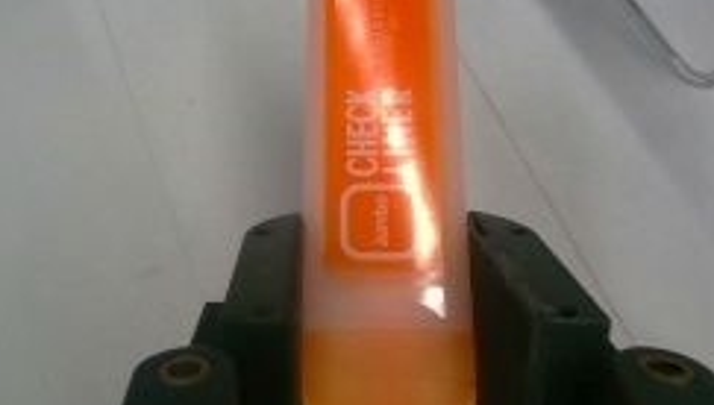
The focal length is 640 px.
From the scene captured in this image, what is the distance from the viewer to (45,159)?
0.175 metres

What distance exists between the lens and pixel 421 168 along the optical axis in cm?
8.3

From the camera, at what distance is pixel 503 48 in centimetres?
18.6

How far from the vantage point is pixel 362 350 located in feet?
0.249

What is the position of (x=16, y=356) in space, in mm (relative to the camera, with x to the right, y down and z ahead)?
(-85, 39, 154)

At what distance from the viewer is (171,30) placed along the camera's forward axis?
0.626 ft

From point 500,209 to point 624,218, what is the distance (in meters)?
0.031

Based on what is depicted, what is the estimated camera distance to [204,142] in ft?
0.578

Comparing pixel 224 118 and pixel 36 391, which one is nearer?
pixel 36 391

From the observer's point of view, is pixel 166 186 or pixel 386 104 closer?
pixel 386 104

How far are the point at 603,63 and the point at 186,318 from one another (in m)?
0.133

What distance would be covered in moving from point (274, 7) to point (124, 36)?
46 millimetres

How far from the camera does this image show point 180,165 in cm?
17.3

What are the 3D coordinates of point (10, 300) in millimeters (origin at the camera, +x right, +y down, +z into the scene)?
(-89, 25, 159)

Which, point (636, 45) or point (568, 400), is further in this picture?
point (636, 45)

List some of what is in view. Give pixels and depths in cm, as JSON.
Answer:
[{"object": "orange highlighter", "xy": [386, 245], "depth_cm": 8.0}]

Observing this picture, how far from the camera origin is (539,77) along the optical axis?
18.2 cm
